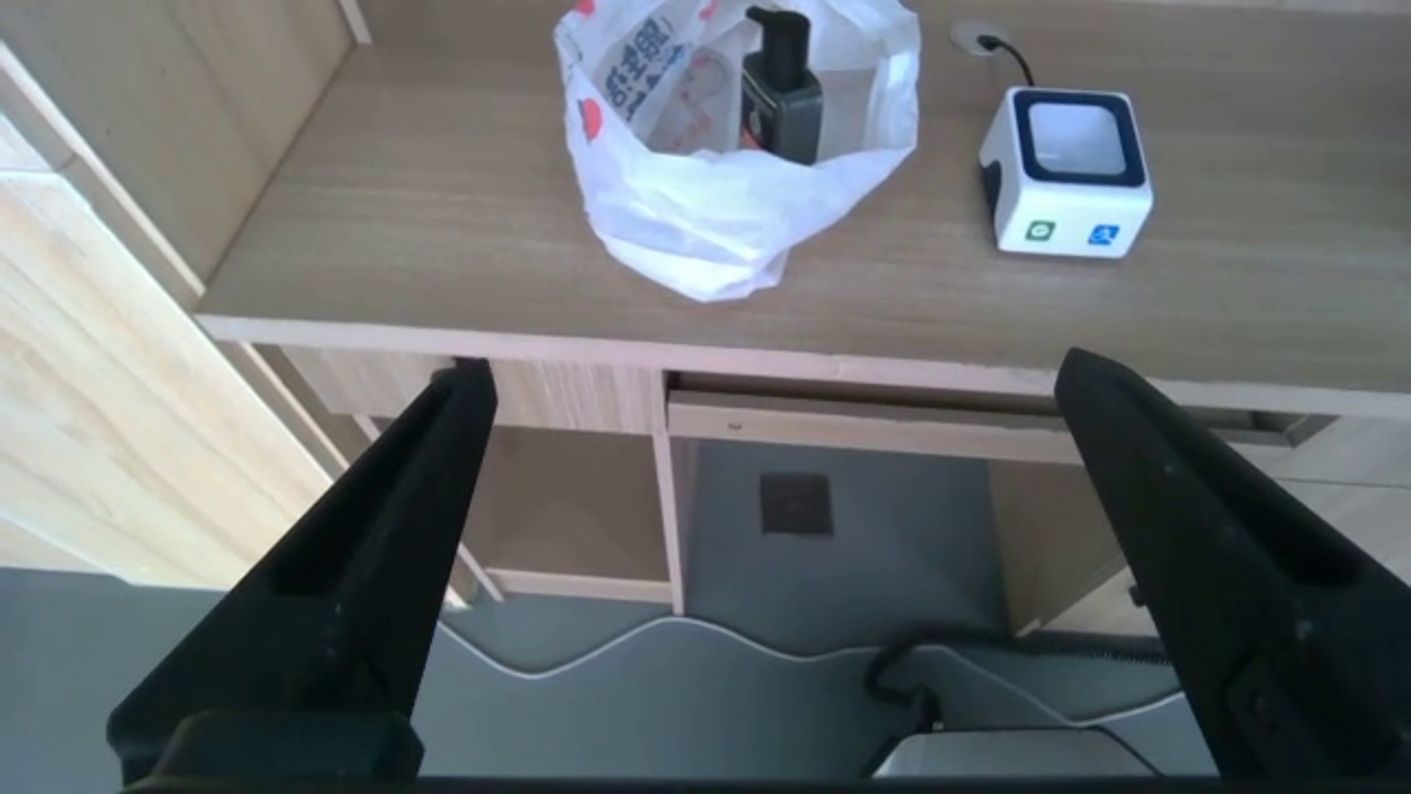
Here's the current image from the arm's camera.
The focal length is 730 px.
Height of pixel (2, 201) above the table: 0.087 m.
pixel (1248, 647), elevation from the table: 0.302 m.
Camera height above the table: 0.384 m.
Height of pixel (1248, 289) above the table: 0.000 m.
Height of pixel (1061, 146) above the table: 0.060 m.
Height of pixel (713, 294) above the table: 0.018 m.
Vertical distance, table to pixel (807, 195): 0.065 m.
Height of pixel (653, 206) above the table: 0.063 m.
